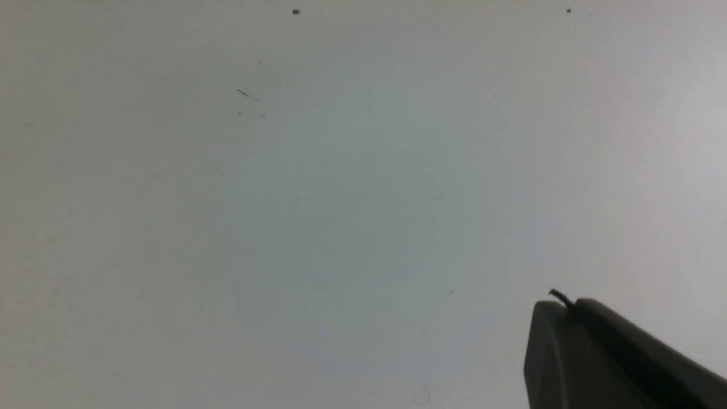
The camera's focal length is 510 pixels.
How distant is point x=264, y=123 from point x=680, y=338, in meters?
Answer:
around 0.298 metres
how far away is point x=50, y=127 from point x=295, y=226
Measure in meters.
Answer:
around 0.162 metres
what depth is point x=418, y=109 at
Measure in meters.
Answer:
around 0.331 metres
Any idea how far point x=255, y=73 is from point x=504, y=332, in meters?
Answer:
around 0.226 metres
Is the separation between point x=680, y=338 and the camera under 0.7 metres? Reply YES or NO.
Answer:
YES
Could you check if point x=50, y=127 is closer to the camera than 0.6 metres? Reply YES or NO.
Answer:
YES
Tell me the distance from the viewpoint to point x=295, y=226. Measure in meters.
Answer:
around 0.319 metres
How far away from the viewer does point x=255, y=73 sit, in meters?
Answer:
around 0.327 metres
